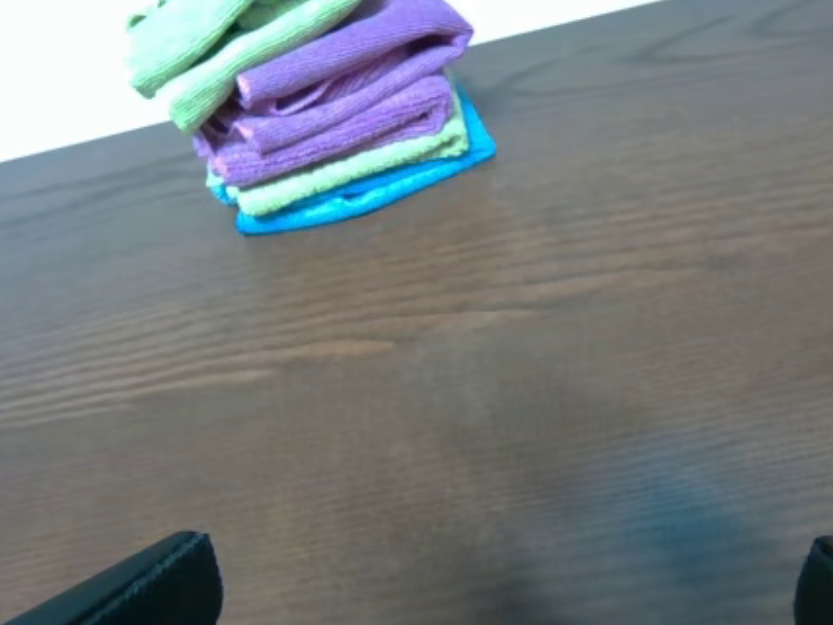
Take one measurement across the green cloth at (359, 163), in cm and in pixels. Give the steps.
Physical size ~ 14.8 cm
Opposite edges: (243, 213), (464, 120)
Size in the image = sqrt((464 - 243)**2 + (213 - 120)**2) = 240 px
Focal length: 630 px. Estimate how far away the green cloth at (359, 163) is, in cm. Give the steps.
Distance = focal length * physical size / size in the image = 630 * 14.8 / 240 = 38.9 cm
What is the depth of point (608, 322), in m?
0.30
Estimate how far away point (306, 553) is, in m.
0.25
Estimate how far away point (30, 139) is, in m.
0.58
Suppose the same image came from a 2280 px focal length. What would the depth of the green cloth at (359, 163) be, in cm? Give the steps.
Distance = focal length * physical size / size in the image = 2280 * 14.8 / 240 = 140.6 cm
